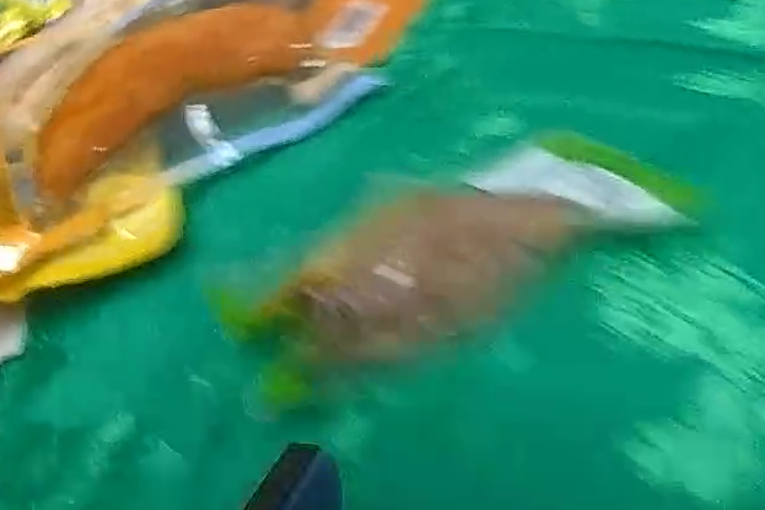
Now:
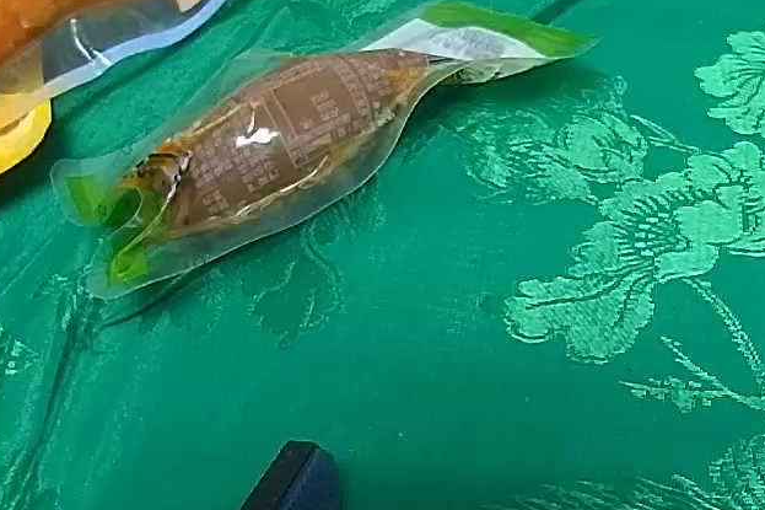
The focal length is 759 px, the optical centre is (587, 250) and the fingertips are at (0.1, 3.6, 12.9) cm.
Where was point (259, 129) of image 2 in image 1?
[411, 266]
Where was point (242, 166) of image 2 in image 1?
[397, 308]
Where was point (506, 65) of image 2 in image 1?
[632, 216]
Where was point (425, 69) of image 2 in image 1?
[559, 214]
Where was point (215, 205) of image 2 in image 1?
[372, 338]
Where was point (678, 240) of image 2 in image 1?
out of view
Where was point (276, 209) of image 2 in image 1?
[426, 347]
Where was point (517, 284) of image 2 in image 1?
[639, 427]
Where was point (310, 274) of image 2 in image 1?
[454, 408]
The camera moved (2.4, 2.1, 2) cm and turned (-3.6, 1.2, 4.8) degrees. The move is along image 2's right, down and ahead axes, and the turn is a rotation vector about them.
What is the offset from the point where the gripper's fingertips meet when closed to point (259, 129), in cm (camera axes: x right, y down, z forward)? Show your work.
Match in image 1: (411, 266)
Lens distortion: too large to triangulate
Depth ≈ 13.9 cm
Right of the camera ≈ -6.5 cm
Down from the camera ≈ -2.4 cm
From the fingertips = (right, down, depth) - fingertips = (-6.5, -2.4, 13.9) - (0.1, 3.6, 12.9) = (-6.6, -6.0, 1.0) cm
Between the fingers? no
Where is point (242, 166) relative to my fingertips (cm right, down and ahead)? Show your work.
Match in image 1: (397, 308)
Lens distortion: too large to triangulate
Depth ≈ 13.6 cm
Right of the camera ≈ -6.7 cm
Down from the camera ≈ -1.6 cm
From the fingertips = (right, down, depth) - fingertips = (-6.7, -1.6, 13.6) - (0.1, 3.6, 12.9) = (-6.8, -5.2, 0.7) cm
Between the fingers? no
